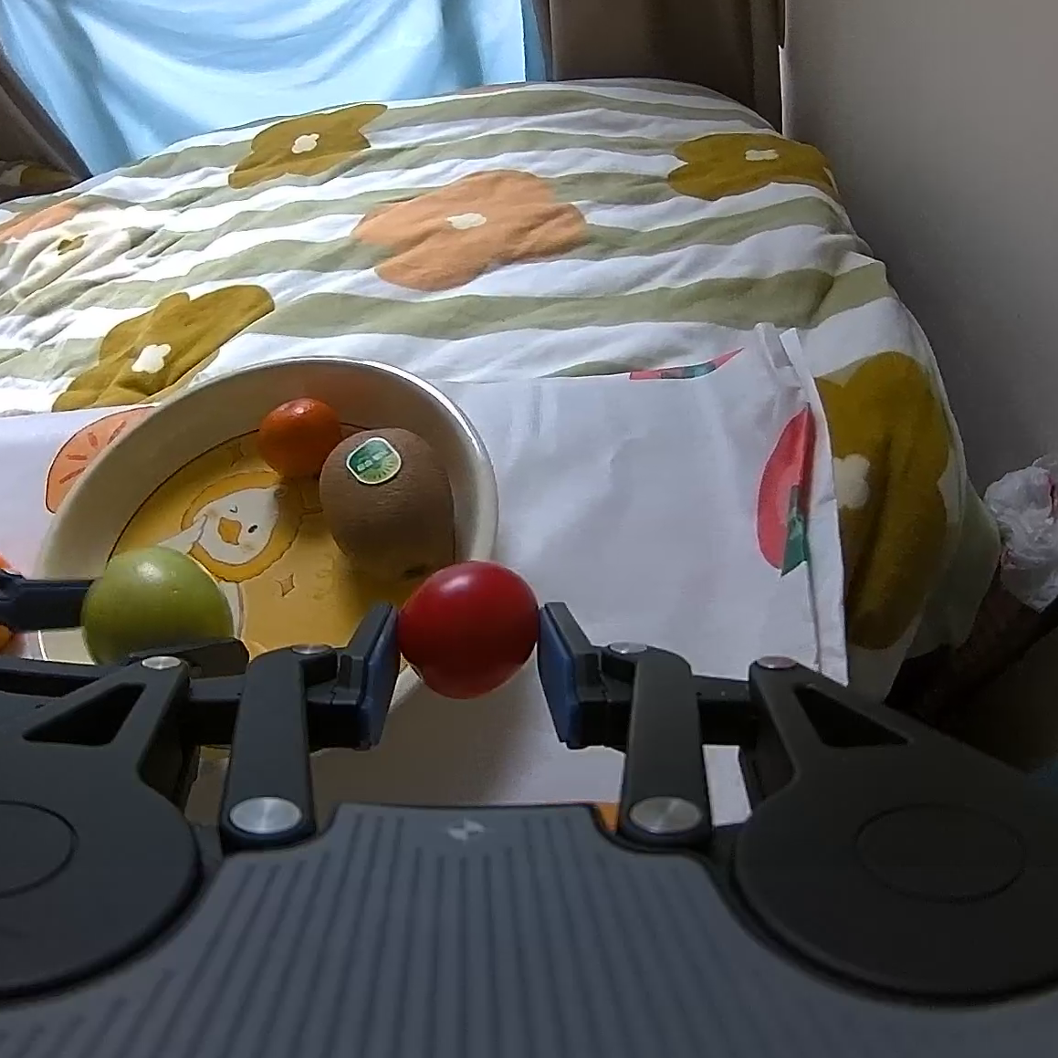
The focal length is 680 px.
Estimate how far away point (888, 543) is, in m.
0.45
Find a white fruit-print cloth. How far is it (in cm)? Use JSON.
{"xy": [635, 491], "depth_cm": 28.0}
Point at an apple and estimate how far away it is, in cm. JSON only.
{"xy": [156, 602], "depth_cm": 20.4}
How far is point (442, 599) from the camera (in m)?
0.14
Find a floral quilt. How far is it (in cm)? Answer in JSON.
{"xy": [454, 224], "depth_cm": 81.9}
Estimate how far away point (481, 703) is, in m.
0.23
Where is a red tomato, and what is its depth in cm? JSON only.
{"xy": [467, 640], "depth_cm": 13.1}
